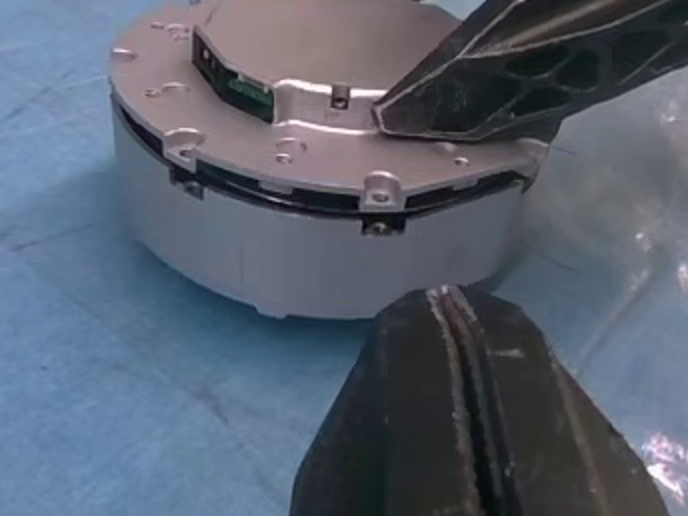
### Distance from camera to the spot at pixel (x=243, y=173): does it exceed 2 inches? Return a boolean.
true

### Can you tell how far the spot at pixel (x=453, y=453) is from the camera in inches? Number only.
2.6

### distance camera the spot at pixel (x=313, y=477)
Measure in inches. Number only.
2.7

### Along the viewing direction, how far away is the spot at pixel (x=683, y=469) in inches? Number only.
5.6

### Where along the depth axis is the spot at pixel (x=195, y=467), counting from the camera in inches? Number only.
5.2

